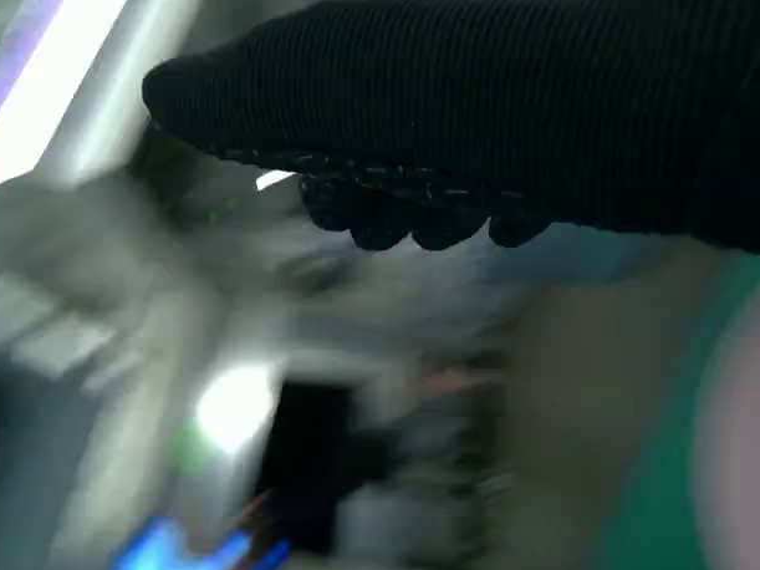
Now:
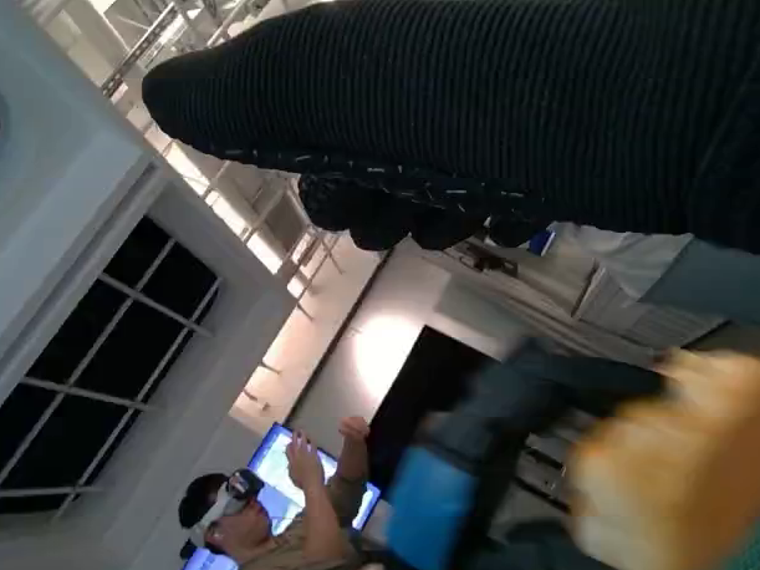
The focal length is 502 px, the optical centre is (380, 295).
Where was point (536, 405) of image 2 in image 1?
moved
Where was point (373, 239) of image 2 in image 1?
on the gripper
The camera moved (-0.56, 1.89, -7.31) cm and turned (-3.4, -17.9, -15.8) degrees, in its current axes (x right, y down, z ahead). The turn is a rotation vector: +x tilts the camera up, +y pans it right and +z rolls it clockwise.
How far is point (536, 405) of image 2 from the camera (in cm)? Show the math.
Same point in image 1: it moved, so can't triangulate
Estimated depth ≈ 19.2 cm
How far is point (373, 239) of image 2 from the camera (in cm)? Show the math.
Same point in image 1: it moves with the camera, so can't triangulate
Estimated depth ≈ 13.7 cm
